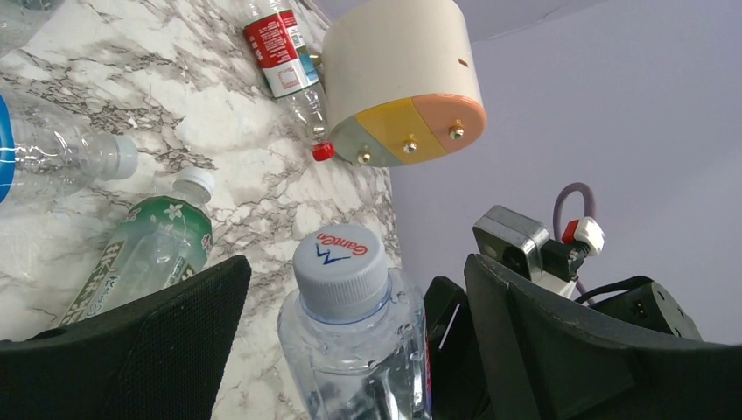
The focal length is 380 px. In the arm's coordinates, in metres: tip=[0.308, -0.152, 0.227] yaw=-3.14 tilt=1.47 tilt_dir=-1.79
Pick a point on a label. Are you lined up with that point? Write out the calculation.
Label: pixel (271, 34)
Where the gripper would land, going straight down: (36, 311)
Gap right in the image ~ 0.103 m
Gap up in the image ~ 0.333 m
Image right, in the arm's axes = (cos(yaw), sin(yaw)) = (cos(-3.14), sin(-3.14)) = (-1.000, -0.002)
Image up, in the arm's axes = (-sin(yaw), cos(yaw)) = (0.002, -1.000)
Move = gap right * image right + gap up * image up = 0.103 * (-1.000, -0.002) + 0.333 * (0.002, -1.000) = (-0.102, -0.333) m
Target = tip + move = (0.308, -0.152) + (-0.102, -0.333) = (0.206, -0.485) m
Distance to move = sqrt((-0.102)**2 + (-0.333)**2) = 0.348 m
Lined up (within 0.02 m)? 0.348 >= 0.02, so no
